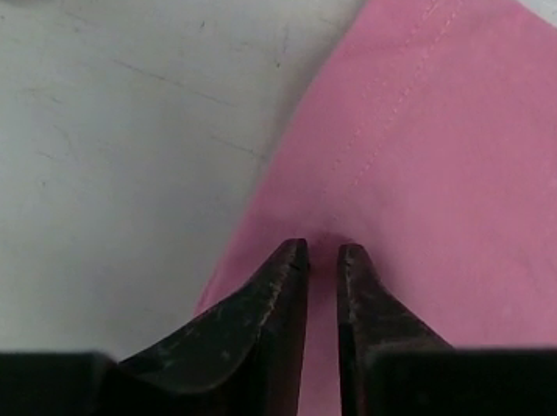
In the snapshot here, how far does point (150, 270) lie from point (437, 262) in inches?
2.87

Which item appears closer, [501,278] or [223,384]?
[223,384]

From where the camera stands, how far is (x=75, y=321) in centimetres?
16.4

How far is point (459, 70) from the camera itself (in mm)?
146

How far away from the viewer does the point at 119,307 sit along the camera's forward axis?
6.39 inches

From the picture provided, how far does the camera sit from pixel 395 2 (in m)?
0.145

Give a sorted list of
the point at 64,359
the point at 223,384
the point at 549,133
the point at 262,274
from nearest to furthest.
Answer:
the point at 64,359 < the point at 223,384 < the point at 262,274 < the point at 549,133

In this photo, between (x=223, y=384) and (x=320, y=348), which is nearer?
(x=223, y=384)

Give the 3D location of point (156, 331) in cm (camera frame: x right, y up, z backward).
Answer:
(-3.1, -3.2, -16.2)

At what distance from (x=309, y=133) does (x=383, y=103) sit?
1.9 centimetres

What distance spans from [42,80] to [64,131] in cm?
1.4

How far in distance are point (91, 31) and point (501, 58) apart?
0.330ft

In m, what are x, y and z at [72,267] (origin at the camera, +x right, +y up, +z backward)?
(-0.052, -0.015, -0.162)

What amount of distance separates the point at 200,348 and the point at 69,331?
91 millimetres

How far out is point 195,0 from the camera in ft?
0.491

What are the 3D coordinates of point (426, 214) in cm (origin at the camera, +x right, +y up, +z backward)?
(3.7, -0.2, -15.1)

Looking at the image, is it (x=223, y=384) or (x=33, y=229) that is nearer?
(x=223, y=384)

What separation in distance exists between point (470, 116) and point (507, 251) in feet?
0.117

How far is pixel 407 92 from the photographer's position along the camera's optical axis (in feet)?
0.484

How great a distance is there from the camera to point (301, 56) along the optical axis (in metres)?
0.149

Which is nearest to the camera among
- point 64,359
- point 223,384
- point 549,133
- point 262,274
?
point 64,359

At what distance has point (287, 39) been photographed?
14.9 cm

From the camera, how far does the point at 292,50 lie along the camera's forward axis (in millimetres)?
149
